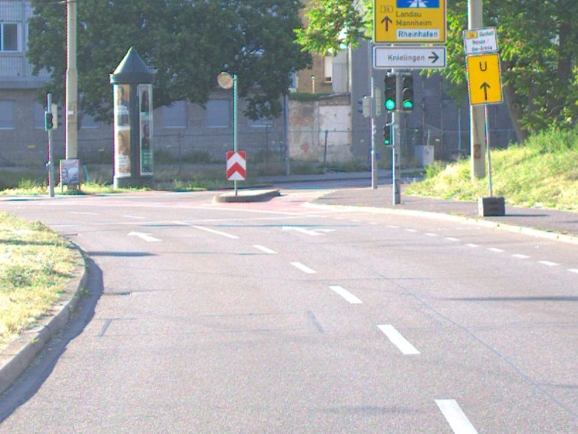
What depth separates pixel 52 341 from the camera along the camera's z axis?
18533 mm

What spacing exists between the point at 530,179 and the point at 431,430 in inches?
1632

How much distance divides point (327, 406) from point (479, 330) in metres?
5.55

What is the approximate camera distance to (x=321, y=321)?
21819 mm

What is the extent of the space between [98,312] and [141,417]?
9982mm

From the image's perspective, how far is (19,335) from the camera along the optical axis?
19209 millimetres

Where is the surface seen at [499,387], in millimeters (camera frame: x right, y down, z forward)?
(1328, 1069, 15543)

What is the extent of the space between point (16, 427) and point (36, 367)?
8.15 ft

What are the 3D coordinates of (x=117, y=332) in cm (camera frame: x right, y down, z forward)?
(-145, 97, 2089)

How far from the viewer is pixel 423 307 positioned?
2345cm

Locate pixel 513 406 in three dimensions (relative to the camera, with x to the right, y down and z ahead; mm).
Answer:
(1311, 1100, 14416)

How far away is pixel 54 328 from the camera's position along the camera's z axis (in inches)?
798

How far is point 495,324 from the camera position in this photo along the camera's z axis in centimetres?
2086

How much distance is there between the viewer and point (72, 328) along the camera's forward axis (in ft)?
67.6

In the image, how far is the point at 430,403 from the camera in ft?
47.9

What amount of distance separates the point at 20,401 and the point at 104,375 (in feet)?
5.86

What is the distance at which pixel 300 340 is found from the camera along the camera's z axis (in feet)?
64.1
